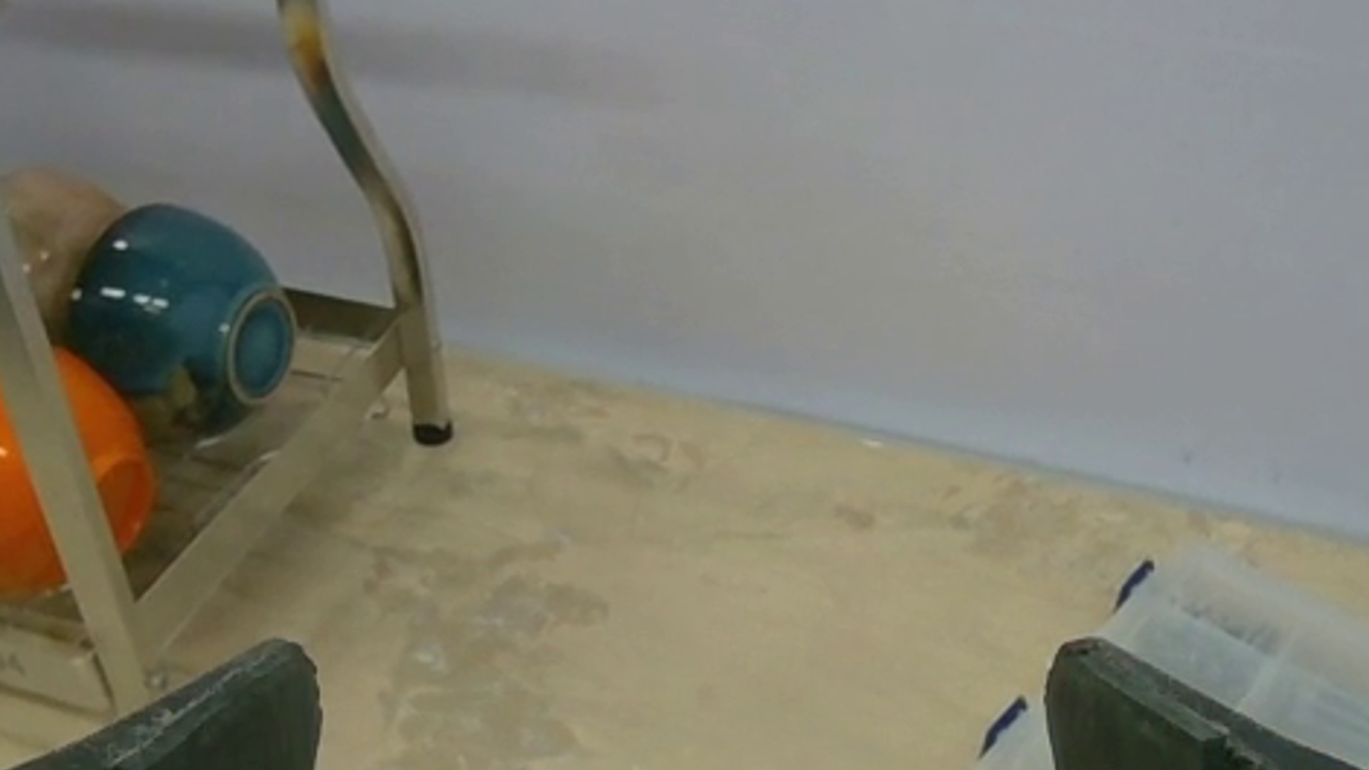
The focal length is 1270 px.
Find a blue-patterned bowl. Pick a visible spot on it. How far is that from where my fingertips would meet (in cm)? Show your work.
Where the fingertips would meet: at (681, 662), depth ≈ 15.0 cm
Blue-patterned bowl: at (178, 329), depth ≈ 59.8 cm
Ahead = object depth - fingertip depth = 59.8 - 15.0 = 44.8 cm
Right of the fingertips ≈ -24.4 cm
Down from the fingertips ≈ -11.2 cm
Straight-line distance = sqrt(ahead^2 + right^2 + down^2) = sqrt(44.8^2 + (-24.4)^2 + (-11.2)^2) = 52.2 cm
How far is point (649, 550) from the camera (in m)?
0.67
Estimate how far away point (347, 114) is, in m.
0.56
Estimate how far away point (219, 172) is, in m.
0.83
